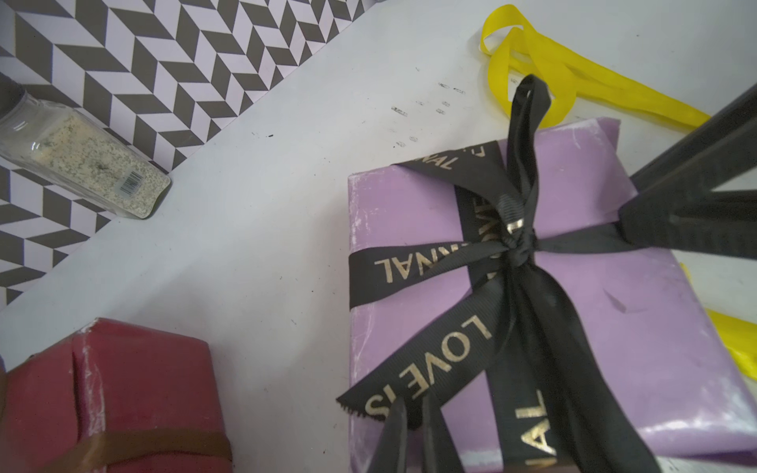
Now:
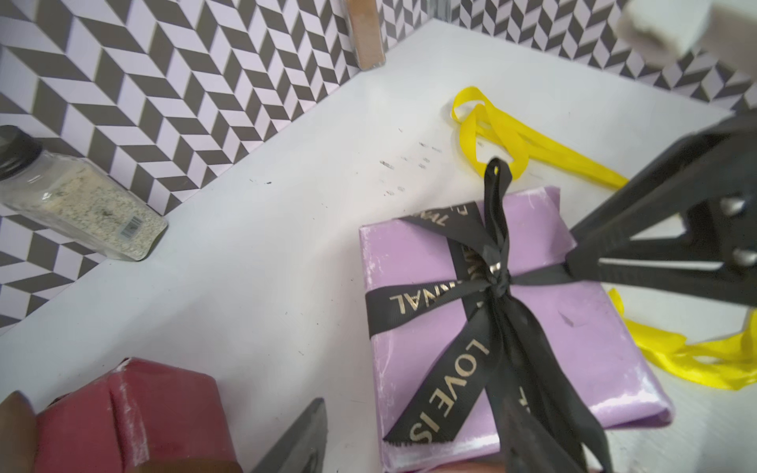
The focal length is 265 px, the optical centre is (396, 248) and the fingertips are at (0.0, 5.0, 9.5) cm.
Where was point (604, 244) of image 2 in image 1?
[681, 192]
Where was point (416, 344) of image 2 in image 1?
[403, 321]
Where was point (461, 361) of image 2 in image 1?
[451, 340]
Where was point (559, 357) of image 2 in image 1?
[598, 355]
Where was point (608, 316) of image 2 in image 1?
[682, 300]
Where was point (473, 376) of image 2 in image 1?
[463, 363]
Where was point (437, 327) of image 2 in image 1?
[431, 301]
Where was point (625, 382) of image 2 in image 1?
[702, 399]
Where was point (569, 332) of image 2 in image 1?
[618, 319]
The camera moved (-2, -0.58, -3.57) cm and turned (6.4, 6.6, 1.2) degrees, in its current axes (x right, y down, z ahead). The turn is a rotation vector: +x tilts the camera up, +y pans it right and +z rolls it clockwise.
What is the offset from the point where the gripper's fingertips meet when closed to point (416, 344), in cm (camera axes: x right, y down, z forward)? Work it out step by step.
In image 1: (403, 321)
Lens distortion: small
With the camera's turn undone = (403, 321) rotated by (-6.4, -6.6, -1.2) degrees = (374, 354)
Disparity in x = 374 - 416 = -42 px
Pixels from centre = 374 - 396 = -22 px
Depth = (focal length · move right - pixels from centre · move ahead) / disparity = (265 · (-2) - (-22) · (-3.57)) / (-42) = (-530 - 78.54) / (-42) = -608.54 / (-42) = 14.5 cm
Right of the camera ≈ 1.1 cm
Down from the camera ≈ 4.9 cm
Offset = (right, down, depth) - fingertips = (1.1, 4.9, 14.5) - (0.0, 5.0, 9.5) = (1.1, -0.1, 5.0) cm
Between the fingers? no
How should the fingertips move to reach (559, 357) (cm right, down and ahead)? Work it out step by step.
In image 1: (598, 355)
Lens distortion: small, but non-square pixels can throw off triangulation
Depth ≈ 13.1 cm
Right of the camera ≈ 8.0 cm
Down from the camera ≈ 5.0 cm
Offset = (right, down, depth) - fingertips = (8.0, 5.0, 13.1) - (0.0, 5.0, 9.5) = (8.0, 0.0, 3.6) cm
Between the fingers? no
